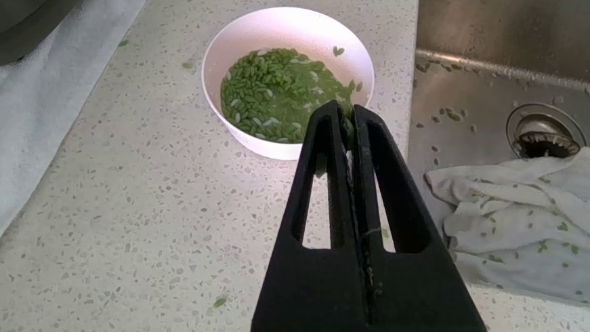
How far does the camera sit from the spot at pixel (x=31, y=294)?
12 inches.

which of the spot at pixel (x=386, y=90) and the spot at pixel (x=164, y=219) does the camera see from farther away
The spot at pixel (x=386, y=90).

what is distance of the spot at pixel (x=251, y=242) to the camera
13 inches.

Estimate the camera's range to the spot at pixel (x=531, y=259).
20 inches.

